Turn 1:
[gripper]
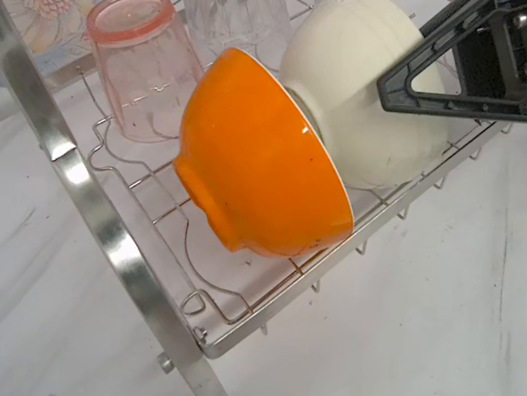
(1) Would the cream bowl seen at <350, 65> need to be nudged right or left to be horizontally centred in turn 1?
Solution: left
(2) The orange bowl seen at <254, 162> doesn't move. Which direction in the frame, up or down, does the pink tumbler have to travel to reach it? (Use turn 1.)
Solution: down
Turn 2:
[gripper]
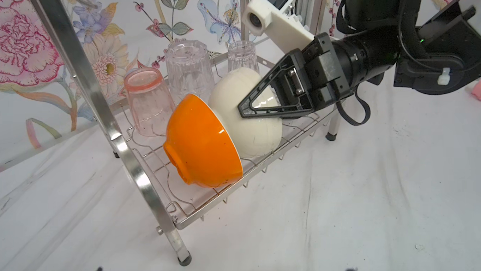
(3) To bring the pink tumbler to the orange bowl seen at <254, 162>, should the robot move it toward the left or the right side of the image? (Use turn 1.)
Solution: right
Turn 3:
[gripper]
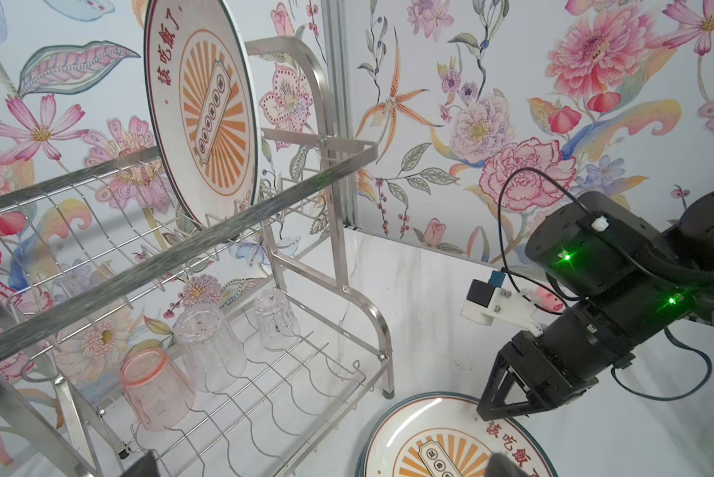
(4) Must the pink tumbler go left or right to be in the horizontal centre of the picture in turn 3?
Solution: right
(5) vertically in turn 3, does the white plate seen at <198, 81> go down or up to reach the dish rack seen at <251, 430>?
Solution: down
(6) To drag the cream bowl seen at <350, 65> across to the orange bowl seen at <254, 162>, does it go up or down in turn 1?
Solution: down
